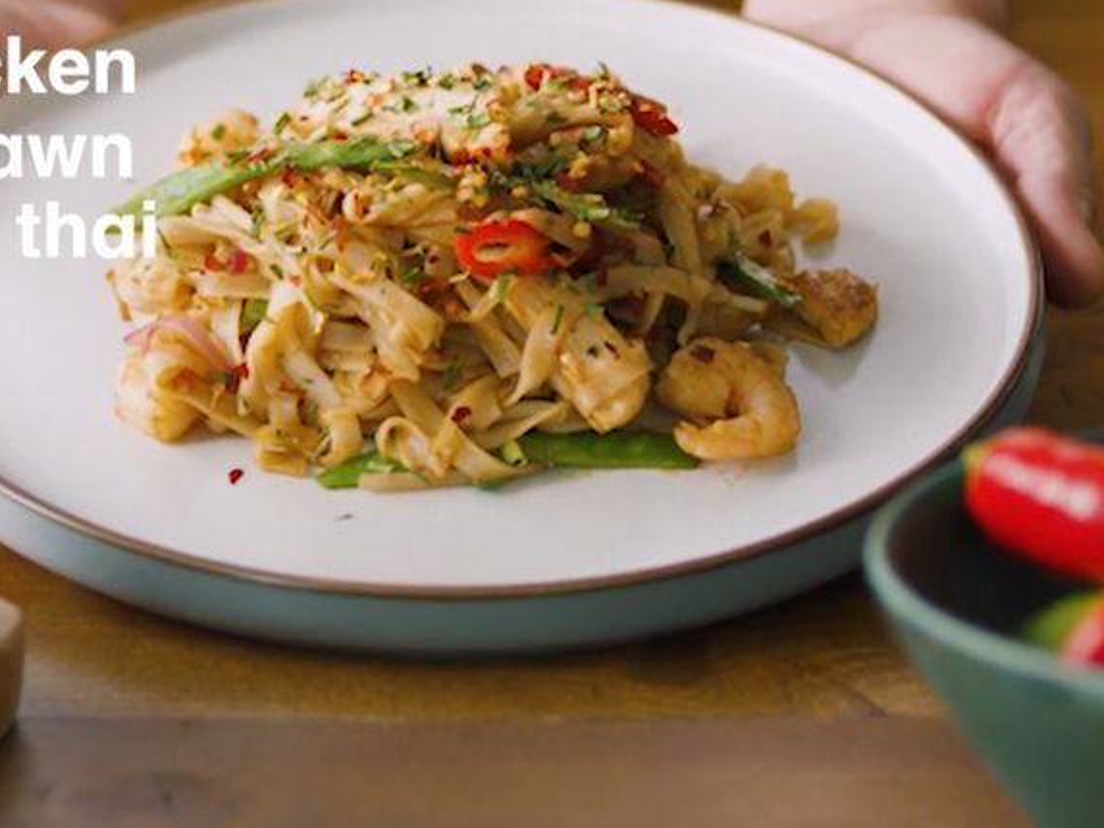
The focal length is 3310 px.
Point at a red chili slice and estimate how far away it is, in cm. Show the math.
Location: (503, 249)
Opposite edges: (455, 247), (546, 249)
Size in the image = √((546 − 455)² + (249 − 247)²) = 91 px
Actual size ≈ 2.1 cm
Depth = focal length × actual size ÷ size in the image = 3310 × 2.1 ÷ 91 = 76.4 cm
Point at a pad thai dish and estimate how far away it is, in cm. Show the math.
Location: (473, 284)
Opposite edges: (114, 278), (871, 289)
Size in the image = √((871 − 114)² + (289 − 278)²) = 757 px
Actual size ≈ 17.5 cm
Depth = focal length × actual size ÷ size in the image = 3310 × 17.5 ÷ 757 = 76.5 cm
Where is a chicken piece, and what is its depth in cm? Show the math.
Location: (835, 305)
Opposite edges: (781, 278), (869, 326)
Size in the image = √((869 − 781)² + (326 − 278)²) = 100 px
Actual size ≈ 2.4 cm
Depth = focal length × actual size ÷ size in the image = 3310 × 2.4 ÷ 100 = 79.4 cm
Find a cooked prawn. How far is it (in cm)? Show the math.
Location: (729, 401)
Opposite edges: (667, 364), (794, 441)
Size in the image = √((794 − 667)² + (441 − 364)²) = 149 px
Actual size ≈ 3.3 cm
Depth = focal length × actual size ÷ size in the image = 3310 × 3.3 ÷ 149 = 73.3 cm
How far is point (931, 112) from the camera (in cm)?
85.7
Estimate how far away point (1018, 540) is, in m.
0.598
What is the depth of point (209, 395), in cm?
74.9
